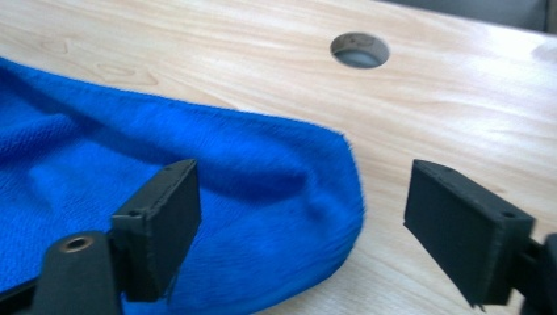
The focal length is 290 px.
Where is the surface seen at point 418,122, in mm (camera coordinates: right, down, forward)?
(98, -24, 199)

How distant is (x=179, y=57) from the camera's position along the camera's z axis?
0.242 metres

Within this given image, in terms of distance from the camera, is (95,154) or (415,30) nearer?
(95,154)

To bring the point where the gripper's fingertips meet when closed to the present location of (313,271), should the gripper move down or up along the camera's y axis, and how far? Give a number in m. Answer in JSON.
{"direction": "down", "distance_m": 0.048}

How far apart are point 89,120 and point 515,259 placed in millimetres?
213

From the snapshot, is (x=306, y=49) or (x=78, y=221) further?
(x=306, y=49)

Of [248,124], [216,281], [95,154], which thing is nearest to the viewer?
[216,281]

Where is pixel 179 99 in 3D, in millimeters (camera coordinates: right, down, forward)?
(-74, -44, 215)

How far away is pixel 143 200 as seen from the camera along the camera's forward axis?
0.070m

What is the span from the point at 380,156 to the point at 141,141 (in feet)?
0.485

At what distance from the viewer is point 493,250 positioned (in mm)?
65

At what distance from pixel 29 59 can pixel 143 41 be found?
3.77 inches

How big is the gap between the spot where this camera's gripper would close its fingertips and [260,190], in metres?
0.050

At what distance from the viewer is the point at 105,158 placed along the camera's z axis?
0.181 m

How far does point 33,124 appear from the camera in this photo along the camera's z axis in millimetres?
180

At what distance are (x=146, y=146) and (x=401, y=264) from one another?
157 millimetres

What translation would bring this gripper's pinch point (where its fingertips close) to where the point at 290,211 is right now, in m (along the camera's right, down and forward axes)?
(-0.002, 0.023, 0.042)

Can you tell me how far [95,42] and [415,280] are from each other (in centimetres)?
30.9

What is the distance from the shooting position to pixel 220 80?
0.225 metres

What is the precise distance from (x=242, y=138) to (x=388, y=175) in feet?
0.303

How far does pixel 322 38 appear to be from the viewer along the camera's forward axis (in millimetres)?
253

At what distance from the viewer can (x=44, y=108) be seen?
193 millimetres

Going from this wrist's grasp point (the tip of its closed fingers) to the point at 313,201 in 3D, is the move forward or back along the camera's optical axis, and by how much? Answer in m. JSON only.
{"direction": "forward", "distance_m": 0.038}

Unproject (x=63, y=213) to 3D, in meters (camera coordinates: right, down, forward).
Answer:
(-0.120, 0.031, 0.159)

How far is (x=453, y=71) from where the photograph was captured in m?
0.227

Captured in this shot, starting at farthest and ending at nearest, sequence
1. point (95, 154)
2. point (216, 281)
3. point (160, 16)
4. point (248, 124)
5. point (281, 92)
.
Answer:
1. point (160, 16)
2. point (281, 92)
3. point (95, 154)
4. point (248, 124)
5. point (216, 281)

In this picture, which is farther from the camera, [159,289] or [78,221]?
[78,221]
